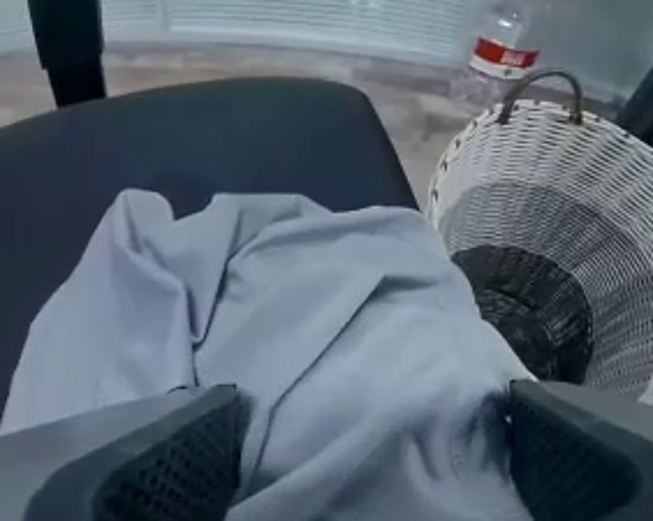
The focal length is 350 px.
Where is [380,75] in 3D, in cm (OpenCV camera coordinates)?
(16.8, -61.2, 104.4)

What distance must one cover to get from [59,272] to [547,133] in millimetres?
528

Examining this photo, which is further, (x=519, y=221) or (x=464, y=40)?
(x=464, y=40)

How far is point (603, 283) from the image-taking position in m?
0.499

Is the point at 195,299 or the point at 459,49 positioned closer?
the point at 195,299

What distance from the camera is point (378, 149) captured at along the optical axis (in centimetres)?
24.7

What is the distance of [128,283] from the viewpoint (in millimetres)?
123

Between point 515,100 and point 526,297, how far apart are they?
454 mm

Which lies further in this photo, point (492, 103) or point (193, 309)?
point (492, 103)

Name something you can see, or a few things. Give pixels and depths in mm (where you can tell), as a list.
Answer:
- grey garment (311,362): 96 mm
- plastic bottle (510,42): 741 mm
- black office chair (31,197)

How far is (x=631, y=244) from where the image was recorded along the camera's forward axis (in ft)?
1.435

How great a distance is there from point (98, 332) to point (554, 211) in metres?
0.598

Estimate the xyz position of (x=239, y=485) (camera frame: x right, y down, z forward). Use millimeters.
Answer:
(-25, 62, 90)

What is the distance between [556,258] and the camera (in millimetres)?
558

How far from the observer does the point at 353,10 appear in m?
0.973

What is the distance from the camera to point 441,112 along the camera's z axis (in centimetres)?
96.8

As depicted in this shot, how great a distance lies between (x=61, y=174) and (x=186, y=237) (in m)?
0.183

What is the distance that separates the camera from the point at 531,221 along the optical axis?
0.526 metres
